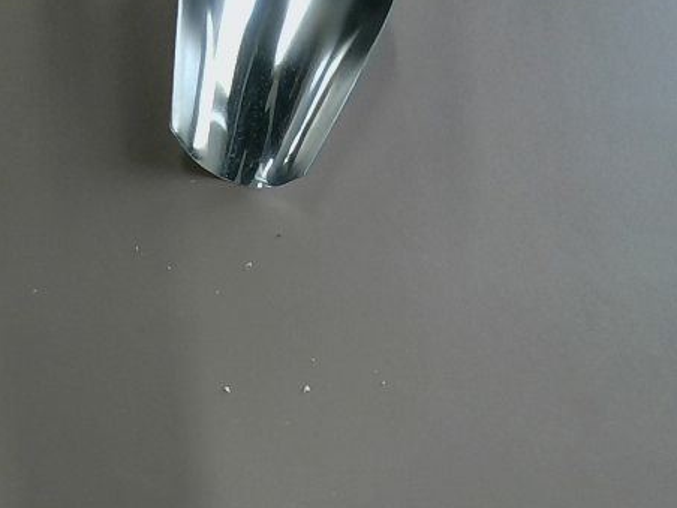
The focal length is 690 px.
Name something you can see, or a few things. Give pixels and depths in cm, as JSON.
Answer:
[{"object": "metal scoop", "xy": [276, 30], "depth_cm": 32.4}]

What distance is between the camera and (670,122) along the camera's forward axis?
35.9 centimetres

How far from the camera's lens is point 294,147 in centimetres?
33.0

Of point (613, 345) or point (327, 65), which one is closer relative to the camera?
point (327, 65)

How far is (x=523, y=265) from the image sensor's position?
0.35 m

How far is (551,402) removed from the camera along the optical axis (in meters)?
0.35

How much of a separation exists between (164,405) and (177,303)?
5.1 centimetres

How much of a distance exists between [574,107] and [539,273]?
86mm

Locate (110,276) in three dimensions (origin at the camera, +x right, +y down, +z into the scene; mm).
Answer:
(-113, 11, 338)

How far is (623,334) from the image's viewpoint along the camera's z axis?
35.6 centimetres

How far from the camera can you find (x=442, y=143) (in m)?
0.35

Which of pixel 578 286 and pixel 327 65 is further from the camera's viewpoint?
pixel 578 286

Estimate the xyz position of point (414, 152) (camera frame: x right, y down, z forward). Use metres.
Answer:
(0.038, -0.051, 0.350)

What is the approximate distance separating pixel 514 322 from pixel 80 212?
22.3cm

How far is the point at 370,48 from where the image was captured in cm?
32.7

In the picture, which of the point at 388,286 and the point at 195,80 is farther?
the point at 388,286

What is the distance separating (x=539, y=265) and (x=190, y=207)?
17.7cm

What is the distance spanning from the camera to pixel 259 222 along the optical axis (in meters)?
0.34
